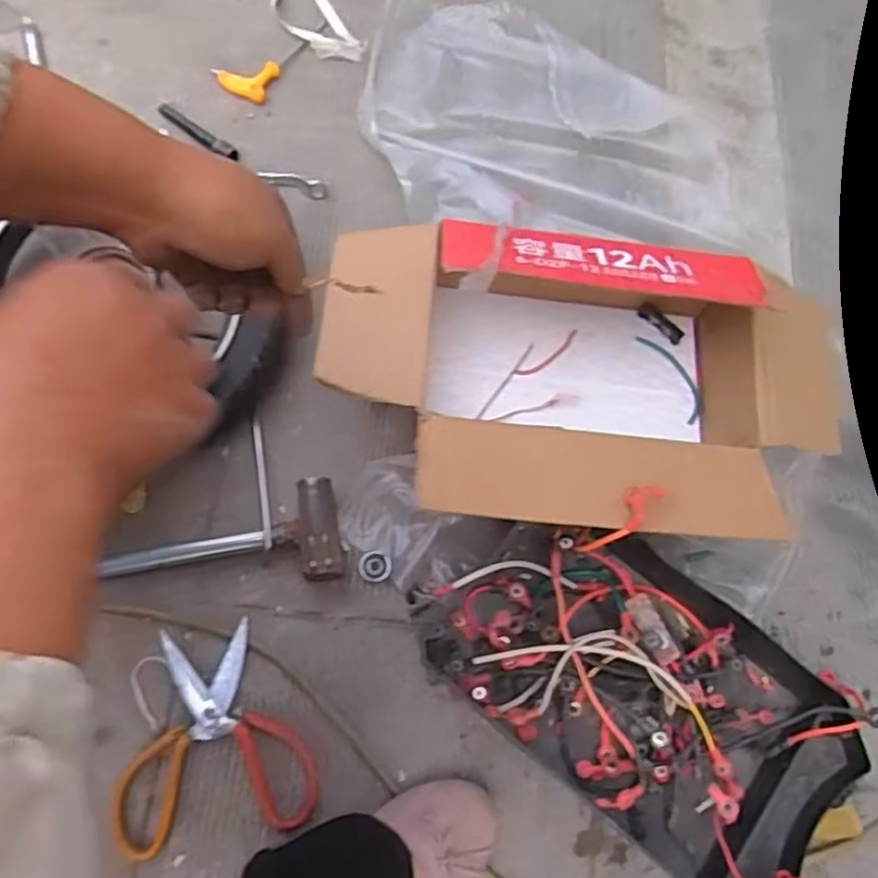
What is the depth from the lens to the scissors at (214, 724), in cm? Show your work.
Edge pixels: (159, 629), (159, 853)
Actual size parallel to the image plane ≈ 20.4 cm
Size in the image = 853 - 629 = 224 px
Focal length ≈ 710 px
Depth = focal length * actual size / size in the image = 710 * 20.4 / 224 = 64.7 cm
